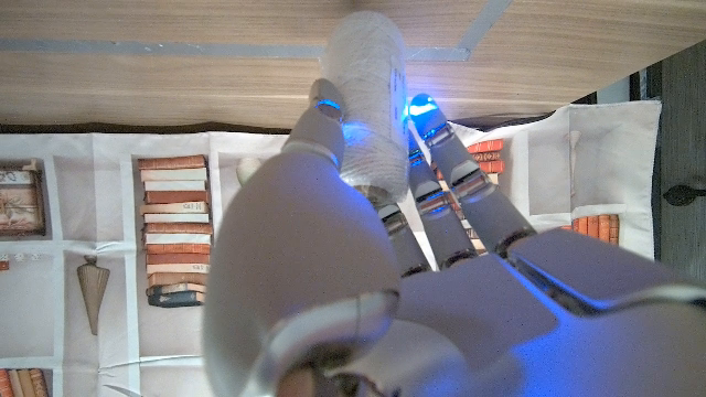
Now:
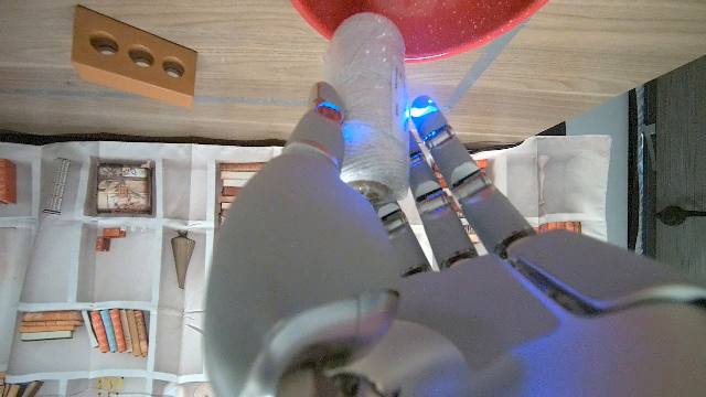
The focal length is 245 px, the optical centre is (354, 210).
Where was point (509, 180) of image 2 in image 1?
[531, 165]
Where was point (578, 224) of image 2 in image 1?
[616, 218]
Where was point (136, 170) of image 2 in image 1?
[15, 174]
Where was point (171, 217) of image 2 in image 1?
[74, 238]
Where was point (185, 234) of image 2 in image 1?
[95, 261]
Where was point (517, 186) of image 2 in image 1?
[543, 173]
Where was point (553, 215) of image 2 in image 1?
[584, 208]
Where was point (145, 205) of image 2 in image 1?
[34, 223]
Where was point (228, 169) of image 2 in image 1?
[151, 167]
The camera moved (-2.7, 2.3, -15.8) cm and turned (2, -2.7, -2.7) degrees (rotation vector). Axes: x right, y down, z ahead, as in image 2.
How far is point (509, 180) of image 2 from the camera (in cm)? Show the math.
Match in image 1: (531, 165)
Lens distortion: small
Corrected for the turn = (531, 165) rotated by (-2, 2.7, 2.7) degrees = (550, 181)
Disparity in x = 550 − 509 = 41 px
Pixels from centre = 550 − 354 = 196 px
Depth = (focal length × move right − pixels from centre × move ahead) ÷ disparity = (245 × (-2.7) − 196 × (-15.8)) ÷ 41 = (-661.5 − (-3096.8)) ÷ 41 = 2435.3 ÷ 41 = 59.4 cm
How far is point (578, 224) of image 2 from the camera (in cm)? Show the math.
Match in image 1: (616, 218)
Lens distortion: small
Corrected for the turn = (616, 218) rotated by (-2, 2.7, 2.7) degrees = (642, 241)
Disparity in x = 642 − 578 = 64 px
Pixels from centre = 642 − 354 = 288 px
Depth = (focal length × move right − pixels from centre × move ahead) ÷ disparity = (245 × (-2.7) − 288 × (-15.8)) ÷ 64 = (-661.5 − (-4550.4)) ÷ 64 = 3888.9 ÷ 64 = 60.8 cm
